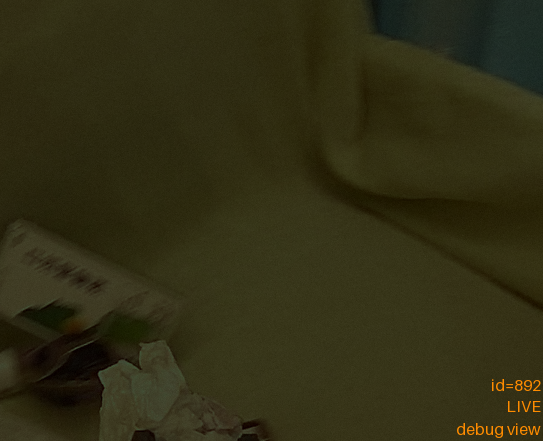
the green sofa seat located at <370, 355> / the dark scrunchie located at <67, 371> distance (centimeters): 21.1
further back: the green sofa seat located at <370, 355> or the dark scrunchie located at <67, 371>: green sofa seat
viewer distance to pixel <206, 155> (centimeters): 46.6
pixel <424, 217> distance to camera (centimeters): 56.3
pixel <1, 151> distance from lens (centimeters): 28.7
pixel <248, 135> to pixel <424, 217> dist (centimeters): 18.9
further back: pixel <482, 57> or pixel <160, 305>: pixel <482, 57>
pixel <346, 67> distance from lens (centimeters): 53.9
